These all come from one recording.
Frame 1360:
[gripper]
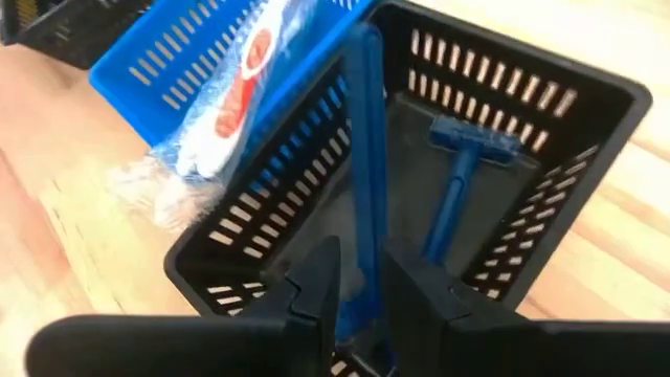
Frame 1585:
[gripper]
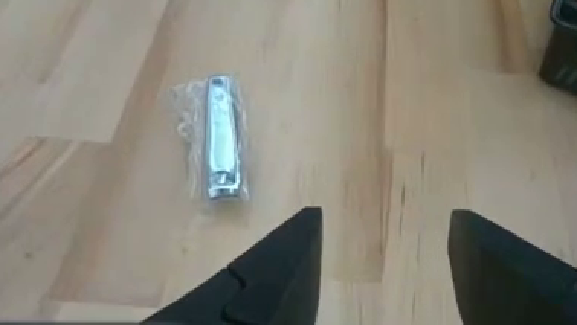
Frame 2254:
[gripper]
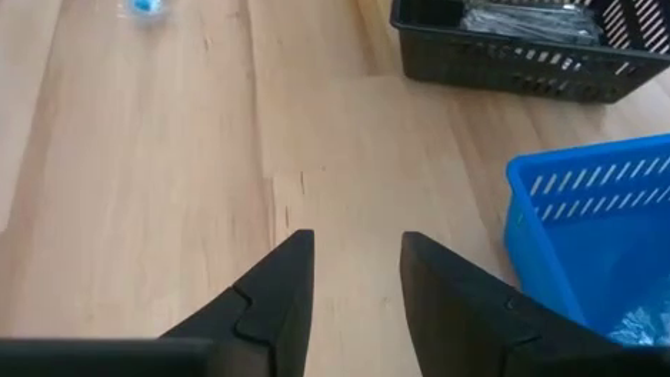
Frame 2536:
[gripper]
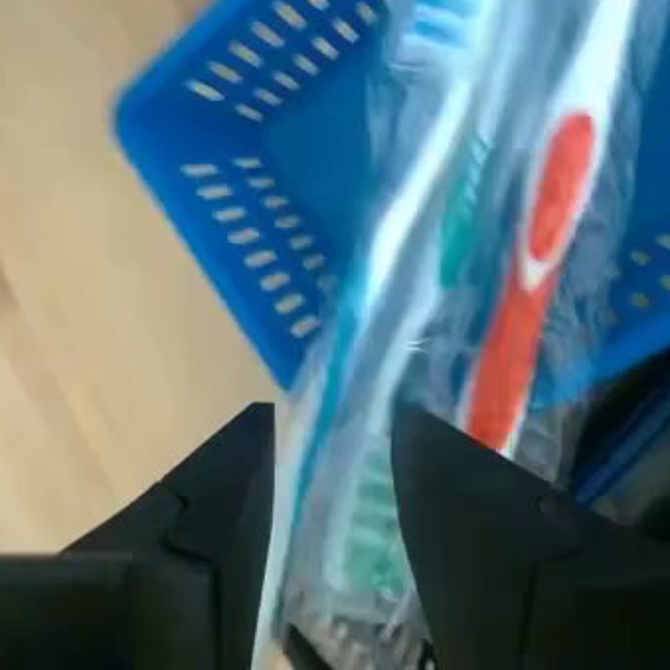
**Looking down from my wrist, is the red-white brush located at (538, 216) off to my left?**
No

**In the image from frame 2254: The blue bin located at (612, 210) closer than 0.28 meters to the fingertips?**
Yes

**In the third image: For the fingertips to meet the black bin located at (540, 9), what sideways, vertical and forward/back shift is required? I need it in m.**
0.137 meters right, 0.047 meters up, 0.233 meters forward

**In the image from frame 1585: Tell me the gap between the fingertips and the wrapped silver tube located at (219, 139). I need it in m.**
0.156 meters

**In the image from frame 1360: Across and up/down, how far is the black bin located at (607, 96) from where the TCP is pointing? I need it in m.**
0.086 meters right, 0.045 meters up

